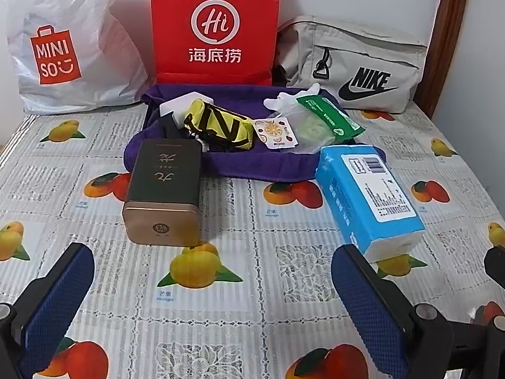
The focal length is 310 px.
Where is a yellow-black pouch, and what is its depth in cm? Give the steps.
Position in the image: (217, 126)
Edges: (184, 114), (254, 143)
Apparent size = √((254 − 184)² + (143 − 114)²) = 76 px
Physical size ≈ 11.4 cm
Depth = focal length × physical size / apparent size = 310 × 11.4 / 76 = 46.5 cm
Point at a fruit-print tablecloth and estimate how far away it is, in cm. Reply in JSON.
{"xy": [217, 365], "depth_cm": 24.0}
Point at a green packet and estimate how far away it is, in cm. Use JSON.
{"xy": [329, 116], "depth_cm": 46.8}
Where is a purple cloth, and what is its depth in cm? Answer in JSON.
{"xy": [252, 164], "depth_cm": 41.7}
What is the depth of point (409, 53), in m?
0.560
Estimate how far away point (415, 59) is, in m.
0.564
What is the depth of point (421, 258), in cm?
32.6
